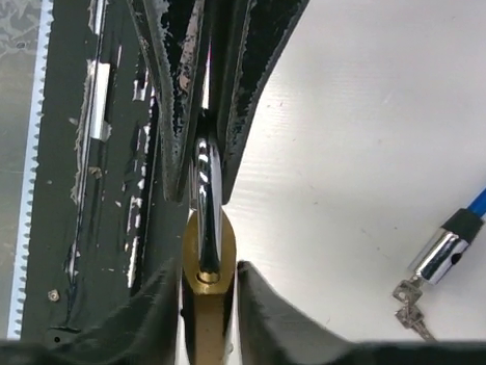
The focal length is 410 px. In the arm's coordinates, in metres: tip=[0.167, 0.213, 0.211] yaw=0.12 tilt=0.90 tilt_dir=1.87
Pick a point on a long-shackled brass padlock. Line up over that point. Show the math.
Long-shackled brass padlock: pixel (208, 241)
Going straight down, the gripper lands at: (262, 240)
Offset right in the image ≈ 0.009 m, ignoring height (the point only appears left of the landing spot because of the viewpoint)
Offset up in the image ≈ 0.012 m
Image right, in the arm's axes = (cos(yaw), sin(yaw)) = (cos(0.12), sin(0.12)) = (0.993, 0.120)
Image up, in the arm's axes = (-sin(yaw), cos(yaw)) = (-0.120, 0.993)
Move = offset right × image right + offset up × image up = 0.009 × (0.993, 0.120) + 0.012 × (-0.120, 0.993) = (0.007, 0.013) m
Goal = tip + move = (0.167, 0.213) + (0.007, 0.013) = (0.174, 0.226) m
Distance to move = √(0.007² + 0.013²) = 0.015 m
Lined up already (within 0.02 m)? 0.015 < 0.02, so yes
